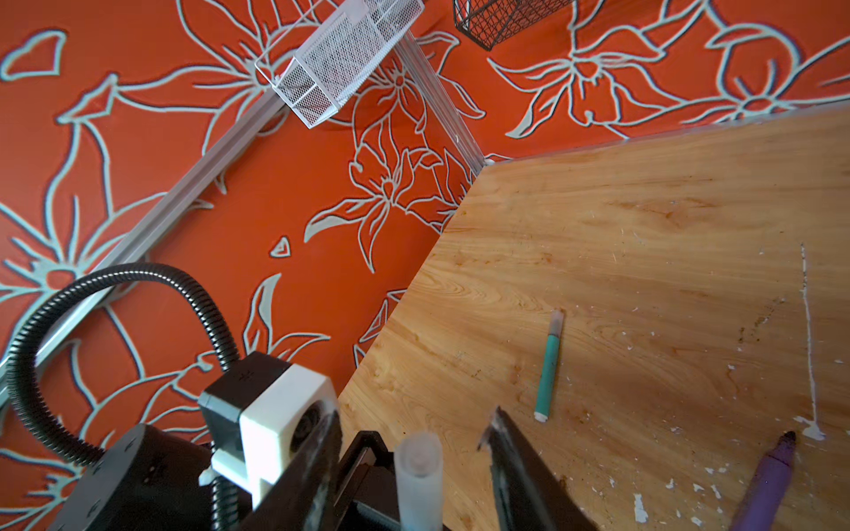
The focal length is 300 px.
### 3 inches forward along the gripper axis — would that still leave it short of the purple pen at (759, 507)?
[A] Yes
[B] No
[B]

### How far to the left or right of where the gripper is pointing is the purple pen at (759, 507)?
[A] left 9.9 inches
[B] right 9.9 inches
[B]

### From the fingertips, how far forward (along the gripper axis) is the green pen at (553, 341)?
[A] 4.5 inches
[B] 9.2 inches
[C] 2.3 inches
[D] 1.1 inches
[B]

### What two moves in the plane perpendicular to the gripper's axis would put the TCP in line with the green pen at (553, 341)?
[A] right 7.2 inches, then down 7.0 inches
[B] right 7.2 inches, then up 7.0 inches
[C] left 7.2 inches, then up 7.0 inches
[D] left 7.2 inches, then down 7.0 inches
[A]

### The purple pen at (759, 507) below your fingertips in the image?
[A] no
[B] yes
[B]

